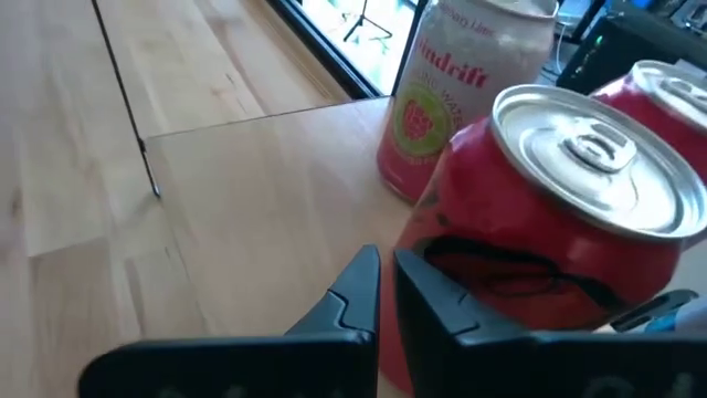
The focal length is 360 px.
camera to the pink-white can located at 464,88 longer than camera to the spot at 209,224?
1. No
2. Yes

1

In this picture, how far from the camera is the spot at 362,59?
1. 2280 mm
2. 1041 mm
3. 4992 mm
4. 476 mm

1

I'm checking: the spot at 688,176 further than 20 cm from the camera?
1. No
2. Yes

1

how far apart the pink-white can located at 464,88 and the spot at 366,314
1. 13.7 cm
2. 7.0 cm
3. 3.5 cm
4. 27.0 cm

1

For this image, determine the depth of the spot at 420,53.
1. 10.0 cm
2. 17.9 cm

2

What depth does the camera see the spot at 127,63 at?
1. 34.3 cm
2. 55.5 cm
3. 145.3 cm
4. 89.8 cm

1

